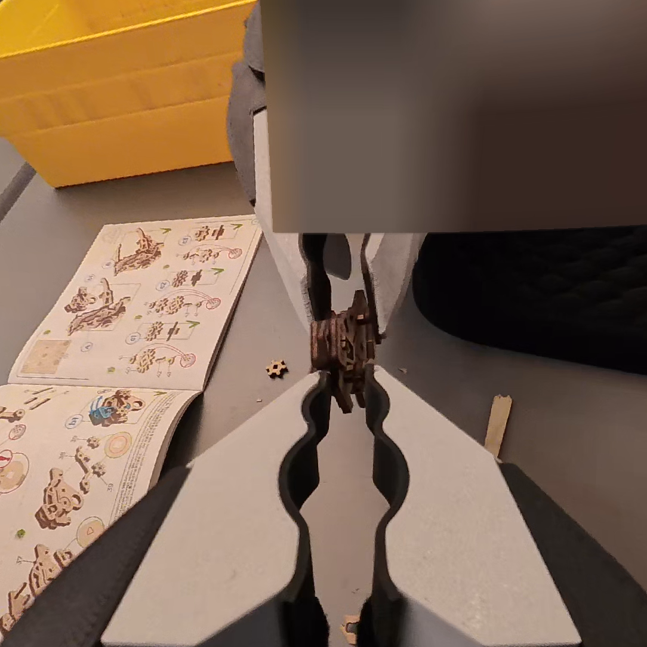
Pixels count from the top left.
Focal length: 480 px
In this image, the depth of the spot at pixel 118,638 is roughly 0.059 meters.
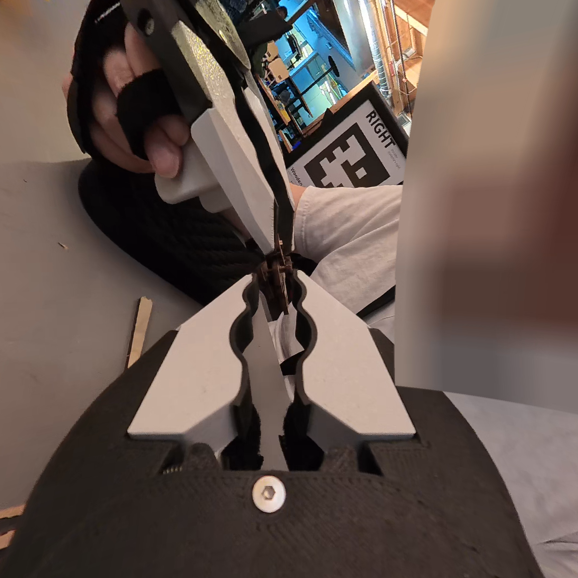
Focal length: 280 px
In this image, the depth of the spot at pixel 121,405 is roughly 0.067 meters.
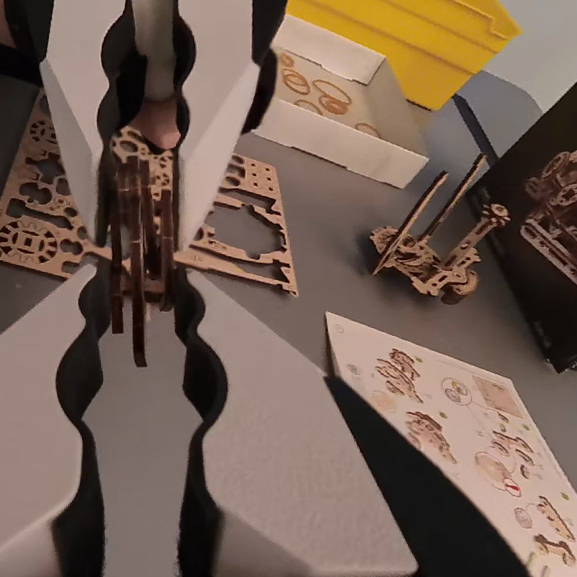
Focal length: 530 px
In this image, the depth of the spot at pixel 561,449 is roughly 0.381 meters.
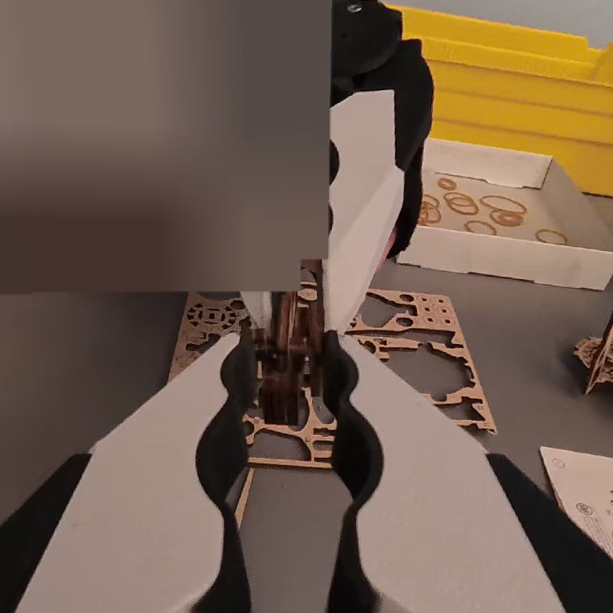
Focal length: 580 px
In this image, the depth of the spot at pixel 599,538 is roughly 0.257 meters.
